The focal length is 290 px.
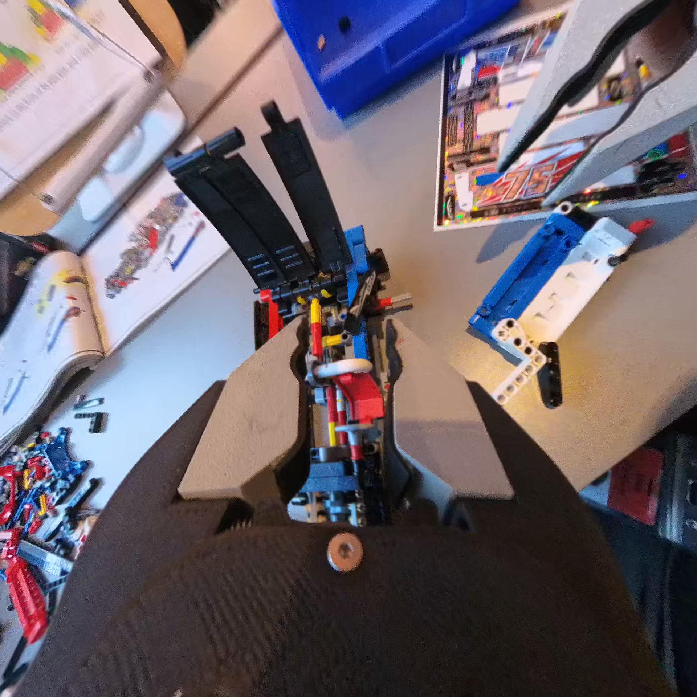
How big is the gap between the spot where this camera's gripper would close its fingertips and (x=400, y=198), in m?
0.17

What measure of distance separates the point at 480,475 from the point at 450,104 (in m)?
0.33

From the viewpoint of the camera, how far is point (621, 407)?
0.17 metres

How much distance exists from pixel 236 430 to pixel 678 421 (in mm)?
235

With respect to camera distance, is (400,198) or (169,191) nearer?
(400,198)

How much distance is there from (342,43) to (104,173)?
1.381 ft

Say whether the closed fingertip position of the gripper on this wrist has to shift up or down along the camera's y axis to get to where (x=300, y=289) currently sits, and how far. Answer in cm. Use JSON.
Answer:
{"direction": "up", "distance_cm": 2.7}

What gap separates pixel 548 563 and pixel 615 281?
0.21 m

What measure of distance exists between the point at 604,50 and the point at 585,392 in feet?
0.55

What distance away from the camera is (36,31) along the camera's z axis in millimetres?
307

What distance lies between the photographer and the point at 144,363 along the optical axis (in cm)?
33.5

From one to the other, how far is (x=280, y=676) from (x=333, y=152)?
0.36 m

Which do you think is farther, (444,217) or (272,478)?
(444,217)

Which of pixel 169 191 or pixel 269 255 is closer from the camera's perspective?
pixel 269 255

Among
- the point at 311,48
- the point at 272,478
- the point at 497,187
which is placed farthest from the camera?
the point at 311,48

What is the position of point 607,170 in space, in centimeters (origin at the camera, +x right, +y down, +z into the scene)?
(11.5, -7.9, 13.0)

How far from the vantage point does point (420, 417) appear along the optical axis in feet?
0.26

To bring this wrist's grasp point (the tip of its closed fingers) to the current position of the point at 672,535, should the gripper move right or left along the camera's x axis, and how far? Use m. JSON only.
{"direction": "right", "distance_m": 0.173}

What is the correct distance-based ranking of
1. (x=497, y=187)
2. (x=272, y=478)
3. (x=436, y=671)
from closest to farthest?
(x=436, y=671), (x=272, y=478), (x=497, y=187)

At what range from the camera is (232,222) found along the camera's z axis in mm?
169

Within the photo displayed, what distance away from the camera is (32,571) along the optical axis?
0.32 meters

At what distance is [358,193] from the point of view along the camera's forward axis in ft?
0.92

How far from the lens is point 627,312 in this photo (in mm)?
182

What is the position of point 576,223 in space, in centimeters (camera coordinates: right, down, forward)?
(14.7, -8.1, 18.9)

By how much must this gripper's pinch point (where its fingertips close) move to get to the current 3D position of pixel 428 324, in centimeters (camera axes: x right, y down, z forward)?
(6.2, -0.4, 7.4)

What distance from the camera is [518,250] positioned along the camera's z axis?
21.5 centimetres

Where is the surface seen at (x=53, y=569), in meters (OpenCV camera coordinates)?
(-0.303, 0.227, 0.300)
